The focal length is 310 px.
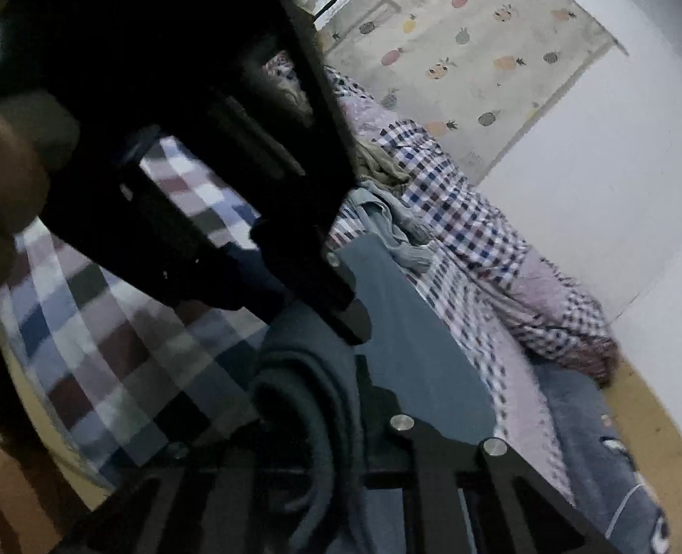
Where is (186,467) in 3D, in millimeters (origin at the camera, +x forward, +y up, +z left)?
(60, -49, 40)

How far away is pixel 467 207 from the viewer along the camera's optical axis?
921 mm

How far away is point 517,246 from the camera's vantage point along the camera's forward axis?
3.011ft

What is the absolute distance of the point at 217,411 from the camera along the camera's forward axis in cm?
13.4

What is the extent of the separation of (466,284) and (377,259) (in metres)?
0.61

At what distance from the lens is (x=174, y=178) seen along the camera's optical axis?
0.21 metres

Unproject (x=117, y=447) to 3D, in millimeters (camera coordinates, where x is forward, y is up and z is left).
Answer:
(107, -88, 116)

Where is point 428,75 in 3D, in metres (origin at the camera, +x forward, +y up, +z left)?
(1.238, 1.013, -0.441)

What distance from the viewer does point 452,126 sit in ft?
4.16

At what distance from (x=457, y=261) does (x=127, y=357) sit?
93.8 cm

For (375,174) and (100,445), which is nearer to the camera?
(100,445)

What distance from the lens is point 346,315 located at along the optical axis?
0.11 m

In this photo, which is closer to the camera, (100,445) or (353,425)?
(353,425)

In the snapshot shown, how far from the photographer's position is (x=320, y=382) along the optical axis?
3.20 inches

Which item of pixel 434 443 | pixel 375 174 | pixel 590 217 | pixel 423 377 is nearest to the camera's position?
pixel 434 443

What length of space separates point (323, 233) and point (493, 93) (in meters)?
1.58

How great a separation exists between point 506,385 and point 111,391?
2.097 feet

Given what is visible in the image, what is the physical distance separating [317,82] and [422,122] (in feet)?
4.91

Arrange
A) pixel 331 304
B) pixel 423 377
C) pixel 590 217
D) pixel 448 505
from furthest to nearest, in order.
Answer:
1. pixel 590 217
2. pixel 423 377
3. pixel 331 304
4. pixel 448 505

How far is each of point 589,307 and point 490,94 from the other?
1.07 meters

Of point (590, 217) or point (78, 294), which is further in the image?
point (590, 217)

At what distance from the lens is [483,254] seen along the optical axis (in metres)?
0.90

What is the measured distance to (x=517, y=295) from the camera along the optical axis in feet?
2.91
